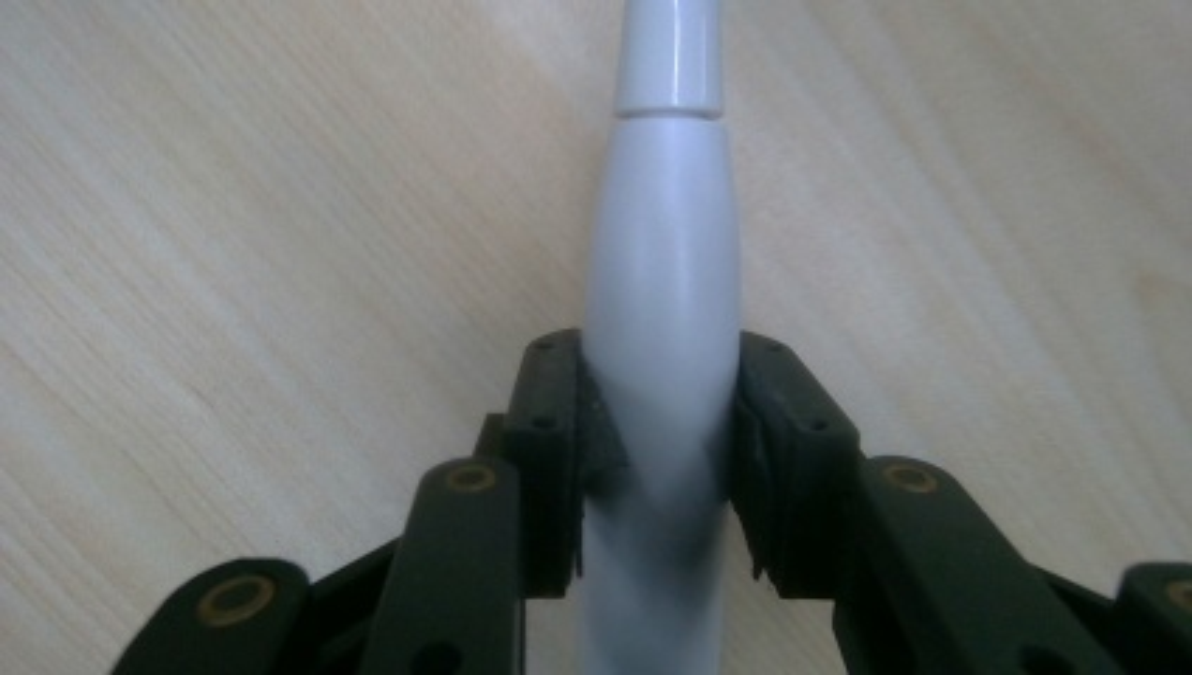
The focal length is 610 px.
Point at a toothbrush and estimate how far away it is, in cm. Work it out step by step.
Position in the image: (664, 274)
Edge pixels: (583, 337), (737, 337)
Size in pixels = 737 − 583 = 154 px
True size ≈ 2.2 cm
Distance = focal length × true size / size in pixels = 610 × 2.2 / 154 = 8.7 cm
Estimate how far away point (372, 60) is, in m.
0.122
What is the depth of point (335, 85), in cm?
12.2
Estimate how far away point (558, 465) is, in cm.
7.0
